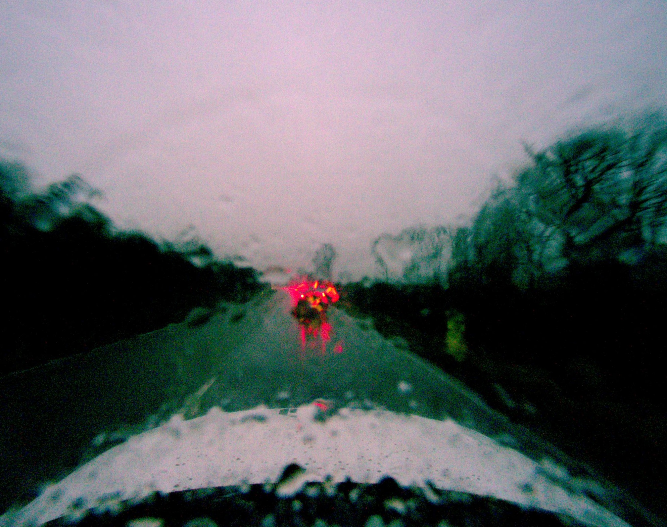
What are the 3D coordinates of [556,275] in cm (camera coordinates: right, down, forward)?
(1295, 78, 2066)

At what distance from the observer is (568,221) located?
125 ft

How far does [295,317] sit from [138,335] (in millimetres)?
7923

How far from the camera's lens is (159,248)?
23.3 metres

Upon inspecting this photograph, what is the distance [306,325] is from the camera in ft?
54.4

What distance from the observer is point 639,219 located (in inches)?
1024

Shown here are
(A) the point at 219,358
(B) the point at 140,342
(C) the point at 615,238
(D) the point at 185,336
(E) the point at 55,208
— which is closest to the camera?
(A) the point at 219,358

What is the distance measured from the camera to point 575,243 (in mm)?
38226

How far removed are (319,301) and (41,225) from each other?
13.0 metres

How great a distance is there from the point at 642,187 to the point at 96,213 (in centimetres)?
3667

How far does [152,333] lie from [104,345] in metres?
2.65

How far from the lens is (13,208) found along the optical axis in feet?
39.7

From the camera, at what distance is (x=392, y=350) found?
7.84 meters

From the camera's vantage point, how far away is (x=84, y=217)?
17283 millimetres

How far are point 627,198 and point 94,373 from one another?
37.6 m

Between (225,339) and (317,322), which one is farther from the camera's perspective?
(317,322)

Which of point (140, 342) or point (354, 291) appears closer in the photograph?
point (140, 342)

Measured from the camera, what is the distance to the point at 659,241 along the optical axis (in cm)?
2750

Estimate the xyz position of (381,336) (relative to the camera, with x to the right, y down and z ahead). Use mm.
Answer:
(1360, 2157, 9622)

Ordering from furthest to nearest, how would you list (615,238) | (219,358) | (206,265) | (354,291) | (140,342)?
1. (354,291)
2. (206,265)
3. (615,238)
4. (140,342)
5. (219,358)

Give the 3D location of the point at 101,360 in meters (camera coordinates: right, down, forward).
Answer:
(-5.01, 2.06, 6.41)

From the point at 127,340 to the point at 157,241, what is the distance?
16.3 metres
